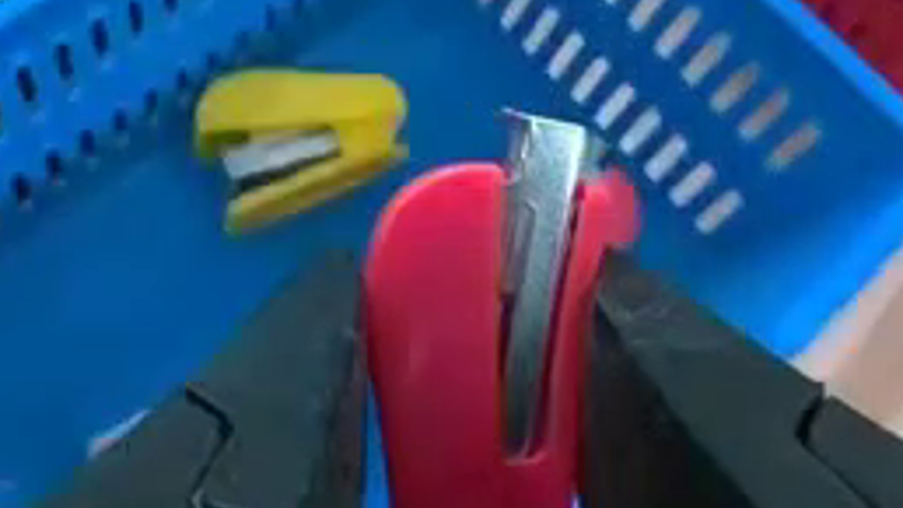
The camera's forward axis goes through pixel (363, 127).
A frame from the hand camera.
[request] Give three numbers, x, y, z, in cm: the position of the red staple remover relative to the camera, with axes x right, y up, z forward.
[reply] (1.0, -0.9, 9.2)
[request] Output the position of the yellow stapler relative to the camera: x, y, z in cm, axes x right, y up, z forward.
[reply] (-1.2, 0.0, 20.2)
